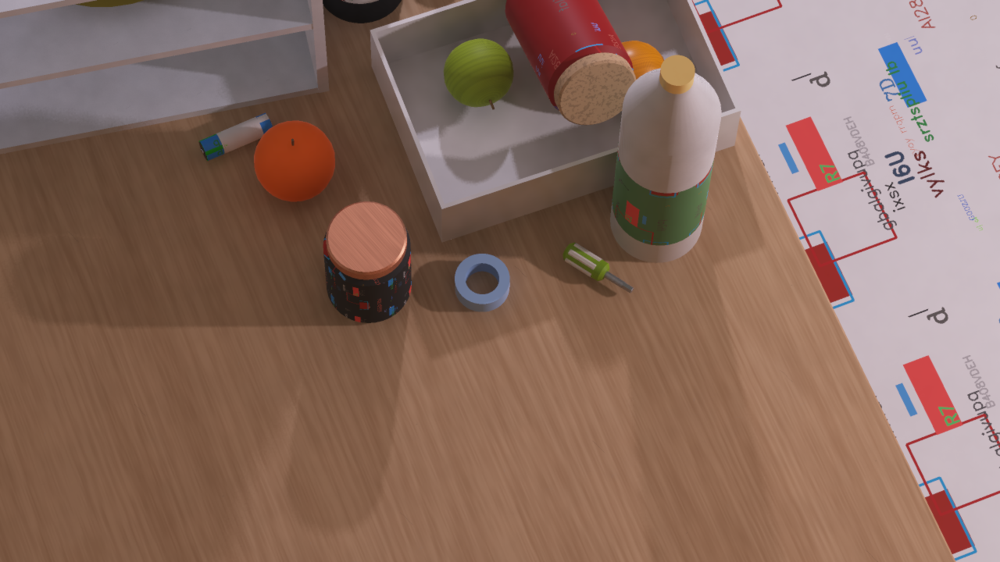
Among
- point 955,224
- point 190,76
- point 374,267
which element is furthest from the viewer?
point 955,224

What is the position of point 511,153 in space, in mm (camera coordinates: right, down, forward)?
(11, -123, 3079)

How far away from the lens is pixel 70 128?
3074 mm

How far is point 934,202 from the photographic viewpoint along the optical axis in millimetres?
3749

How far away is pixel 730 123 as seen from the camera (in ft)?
9.972

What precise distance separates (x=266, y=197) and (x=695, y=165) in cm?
44.6

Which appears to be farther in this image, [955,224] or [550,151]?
[955,224]

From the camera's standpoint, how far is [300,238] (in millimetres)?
3043

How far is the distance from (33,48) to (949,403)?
1218mm

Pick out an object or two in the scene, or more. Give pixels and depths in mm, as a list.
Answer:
- battery (235, 136): 3063 mm

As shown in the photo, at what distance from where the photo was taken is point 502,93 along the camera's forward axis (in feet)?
10.058

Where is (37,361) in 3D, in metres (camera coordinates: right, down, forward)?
(-0.431, 0.075, 2.989)

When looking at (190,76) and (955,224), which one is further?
(955,224)

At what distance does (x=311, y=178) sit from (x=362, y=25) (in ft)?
0.673

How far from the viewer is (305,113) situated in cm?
309.6

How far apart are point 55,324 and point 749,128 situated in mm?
1078

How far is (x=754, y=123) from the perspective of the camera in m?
3.786

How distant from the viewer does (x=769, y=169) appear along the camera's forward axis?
148.13 inches
